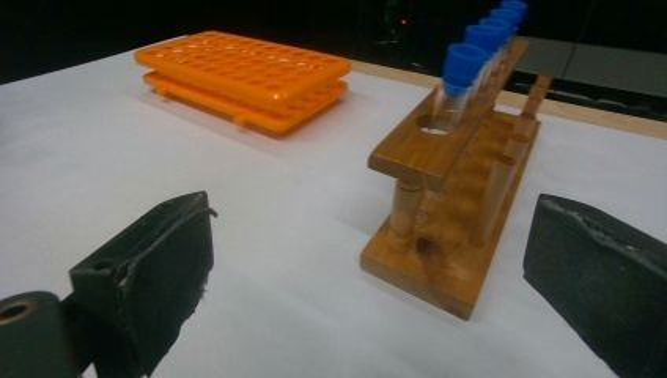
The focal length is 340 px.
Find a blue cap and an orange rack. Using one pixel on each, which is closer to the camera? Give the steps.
Blue cap: at (466, 59), depth ~ 14.4 cm
Orange rack: at (263, 82), depth ~ 33.4 cm
Comparison: 14.4 < 33.4
Closer to the camera: blue cap
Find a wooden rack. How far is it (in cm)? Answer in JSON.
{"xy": [461, 180], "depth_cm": 25.7}
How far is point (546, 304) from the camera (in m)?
0.189
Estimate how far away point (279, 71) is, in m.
0.352
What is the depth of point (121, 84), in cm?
46.1
